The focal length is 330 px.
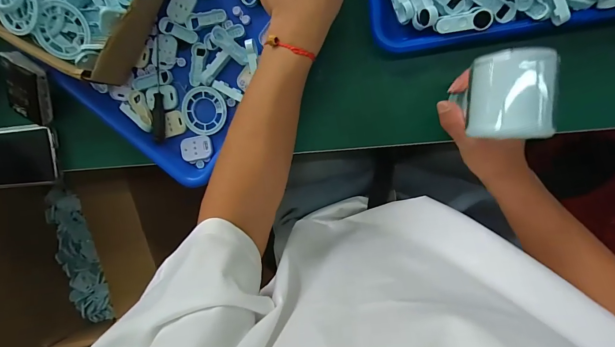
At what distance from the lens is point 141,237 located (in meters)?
0.63

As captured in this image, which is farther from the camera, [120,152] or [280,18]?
[120,152]

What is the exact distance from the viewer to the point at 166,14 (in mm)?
390

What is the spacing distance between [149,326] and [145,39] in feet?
1.10

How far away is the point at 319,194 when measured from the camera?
0.49 m

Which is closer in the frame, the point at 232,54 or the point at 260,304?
the point at 260,304

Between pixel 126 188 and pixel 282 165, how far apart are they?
452mm

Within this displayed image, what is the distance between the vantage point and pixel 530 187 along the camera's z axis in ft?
1.05

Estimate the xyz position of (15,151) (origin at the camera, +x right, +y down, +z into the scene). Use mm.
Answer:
(-518, -39, 576)

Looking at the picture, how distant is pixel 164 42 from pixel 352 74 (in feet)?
0.76

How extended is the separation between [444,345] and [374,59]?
0.31 metres

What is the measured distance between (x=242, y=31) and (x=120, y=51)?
13.6 cm

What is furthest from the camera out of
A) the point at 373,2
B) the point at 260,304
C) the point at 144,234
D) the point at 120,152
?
the point at 144,234

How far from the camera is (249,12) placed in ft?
1.26

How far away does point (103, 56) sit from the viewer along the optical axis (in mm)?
342

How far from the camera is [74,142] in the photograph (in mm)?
449

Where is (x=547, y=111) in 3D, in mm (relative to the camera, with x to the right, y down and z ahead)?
(170, -44, 232)

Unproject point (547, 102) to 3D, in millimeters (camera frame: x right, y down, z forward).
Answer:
(169, -50, 230)

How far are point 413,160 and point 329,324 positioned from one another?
312 mm

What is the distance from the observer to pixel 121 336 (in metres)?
0.21

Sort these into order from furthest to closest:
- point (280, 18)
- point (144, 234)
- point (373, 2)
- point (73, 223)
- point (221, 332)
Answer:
point (73, 223) → point (144, 234) → point (373, 2) → point (280, 18) → point (221, 332)

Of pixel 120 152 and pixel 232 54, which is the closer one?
pixel 232 54

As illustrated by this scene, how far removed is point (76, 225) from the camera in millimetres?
810
